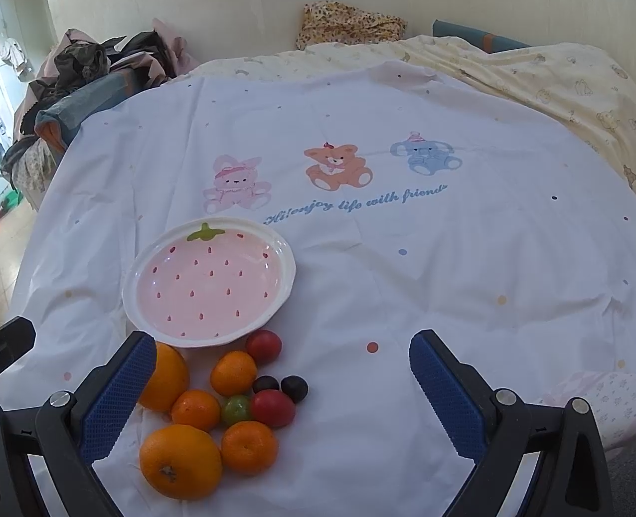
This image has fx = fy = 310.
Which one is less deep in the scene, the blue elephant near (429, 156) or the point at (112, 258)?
point at (112, 258)

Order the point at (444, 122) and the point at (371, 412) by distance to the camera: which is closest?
point at (371, 412)

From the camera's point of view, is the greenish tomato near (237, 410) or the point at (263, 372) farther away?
point at (263, 372)

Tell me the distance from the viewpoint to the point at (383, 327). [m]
0.288

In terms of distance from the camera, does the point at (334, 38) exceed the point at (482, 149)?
Yes.

